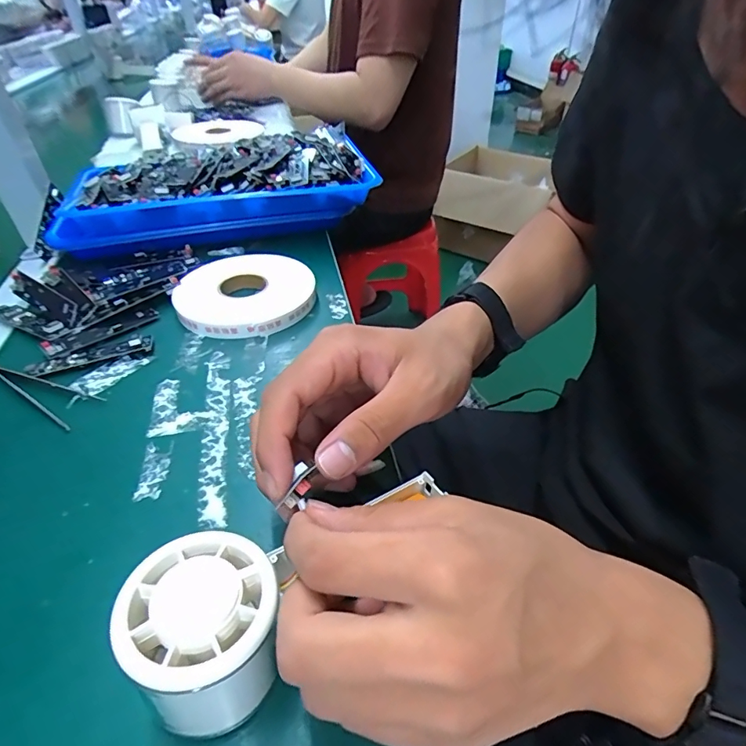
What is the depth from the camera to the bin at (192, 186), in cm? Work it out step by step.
Edges: (51, 222), (382, 177)
Real size across the view ≈ 41.0 cm
Size in pixels = sqrt((382 - 51)^2 + (222 - 177)^2) = 334 px
Focal length ≈ 460 px
Depth = focal length * real size / size in pixels = 460 * 41.0 / 334 = 56.5 cm
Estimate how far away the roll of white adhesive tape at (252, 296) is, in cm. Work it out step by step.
Edges: (171, 304), (316, 289)
Real size across the view ≈ 13.6 cm
Size in pixels = sqrt((316 - 171)^2 + (304 - 289)^2) = 146 px
Depth = focal length * real size / size in pixels = 460 * 13.6 / 146 = 42.8 cm
